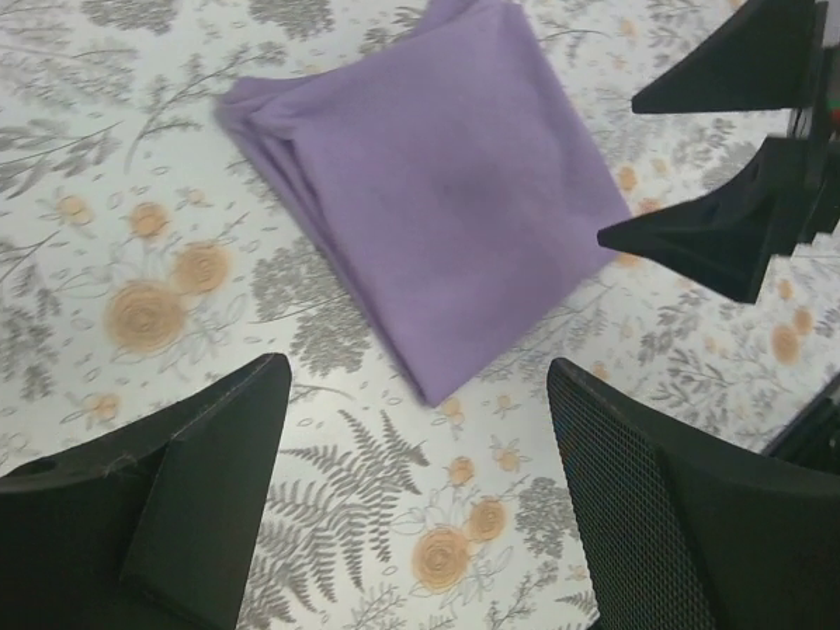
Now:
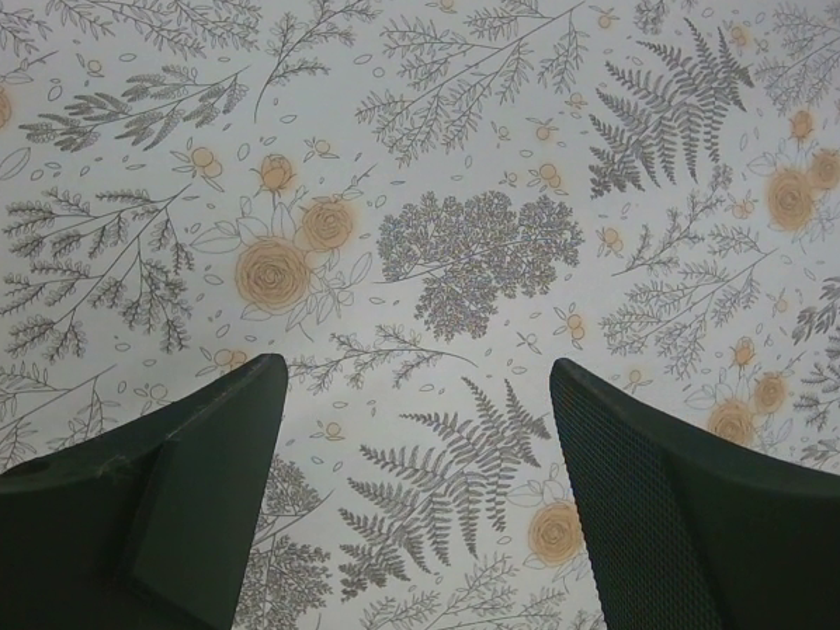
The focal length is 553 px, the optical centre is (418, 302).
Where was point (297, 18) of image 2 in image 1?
[168, 81]
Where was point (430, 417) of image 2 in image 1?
[309, 451]
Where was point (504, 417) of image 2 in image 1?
[383, 447]
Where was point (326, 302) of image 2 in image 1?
[201, 343]
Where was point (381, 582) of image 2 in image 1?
[265, 627]
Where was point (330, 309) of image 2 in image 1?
[205, 349]
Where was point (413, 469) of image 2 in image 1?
[294, 504]
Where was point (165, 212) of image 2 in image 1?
[29, 259]
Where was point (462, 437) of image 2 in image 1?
[343, 469]
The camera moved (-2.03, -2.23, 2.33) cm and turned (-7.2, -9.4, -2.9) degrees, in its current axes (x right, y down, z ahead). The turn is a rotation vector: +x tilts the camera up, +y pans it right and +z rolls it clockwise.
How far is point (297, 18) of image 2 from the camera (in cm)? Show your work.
Match in image 1: (168, 81)
Lens distortion: small
Without the rotation = (168, 81) rotated by (7.2, 9.4, 2.9) degrees = (272, 1)
Shift in x = 272 - 297 = -25 px
Pixels from centre = 272 - 418 = -146 px
Depth = (focal length * move right - pixels from centre * move ahead) / shift = (553 * (-2.03) - (-146) * 2.33) / (-25) = (-1122.59 - (-340.18)) / (-25) = -782.41 / (-25) = 31.3 cm
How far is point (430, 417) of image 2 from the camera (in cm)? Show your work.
Match in image 1: (309, 451)
Lens distortion: small
Without the rotation = (309, 451) rotated by (7.2, 9.4, 2.9) degrees = (397, 373)
Shift in y = 373 - 417 = -44 px
Pixels from centre = 373 - 302 = 71 px
Depth = (focal length * move down - pixels from centre * move ahead) / shift = (553 * (-2.23) - 71 * 2.33) / (-44) = (-1233.19 - 165.43) / (-44) = -1398.62 / (-44) = 31.8 cm
